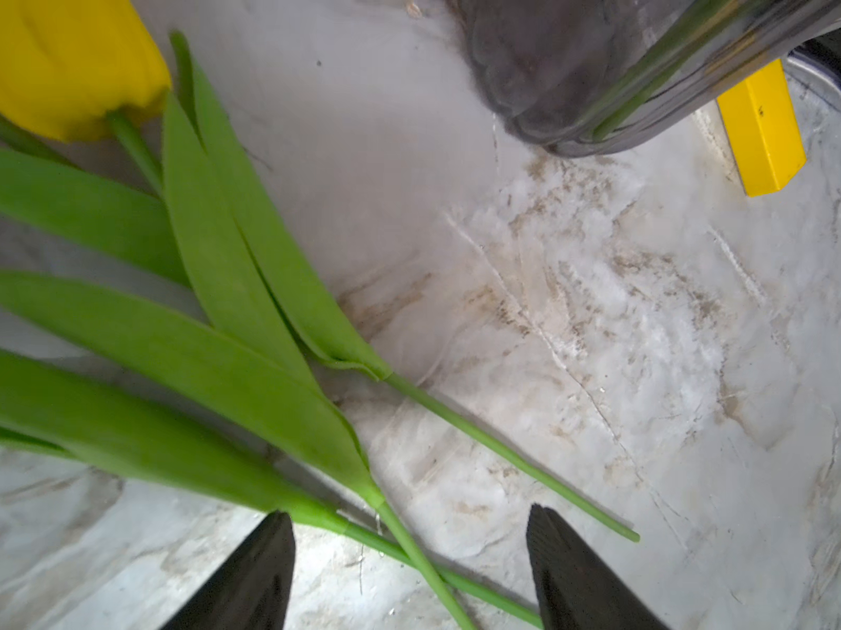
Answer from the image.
Which side would I find the yellow tulip on relative to my fingers, left or right?
[A] right
[B] left
[B] left

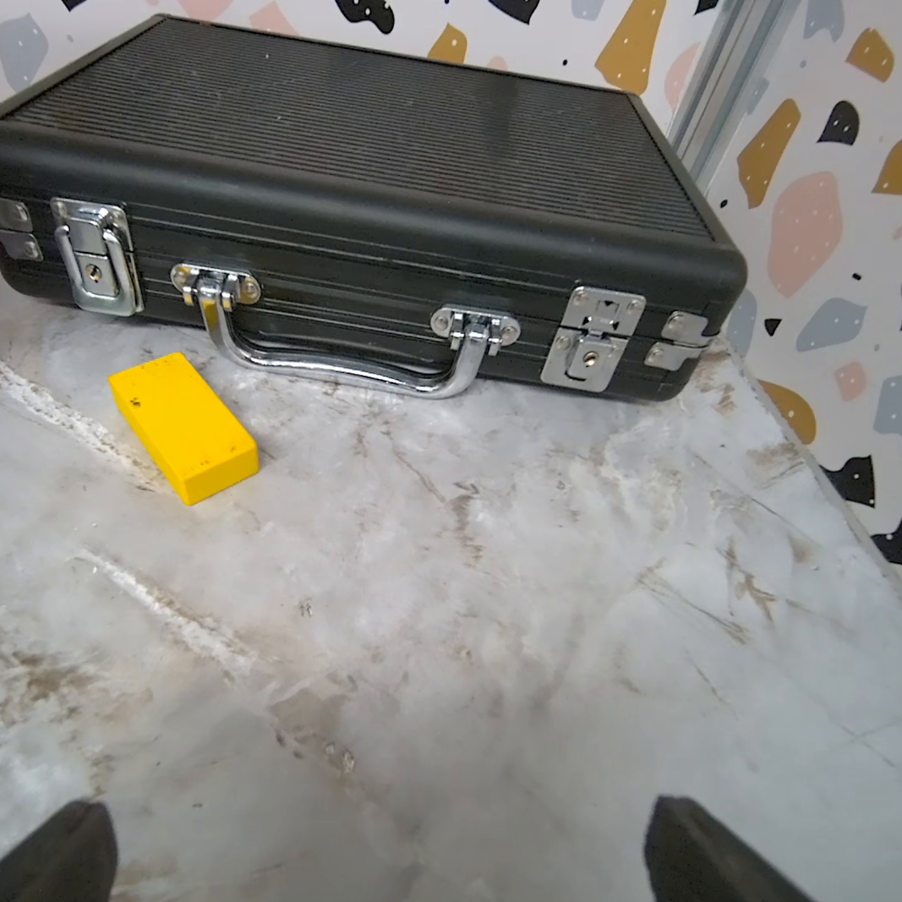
Which side would I find the yellow block on relative to my fingers, left or right?
[A] left
[B] right
[A] left

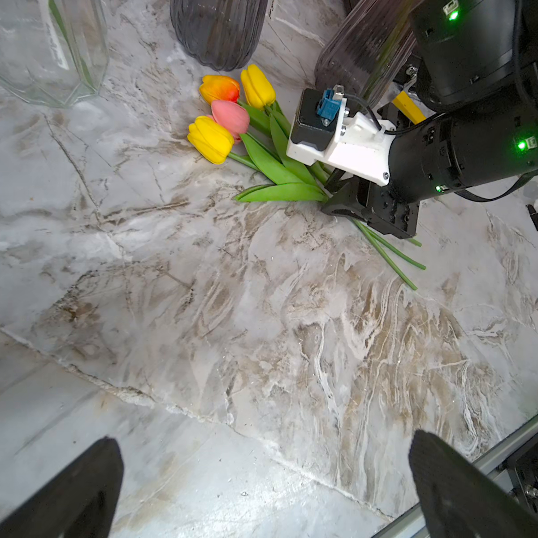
Which side would I find the yellow tulip near (213, 141) on relative to my fingers, left or right?
[A] left
[B] right
[A] left

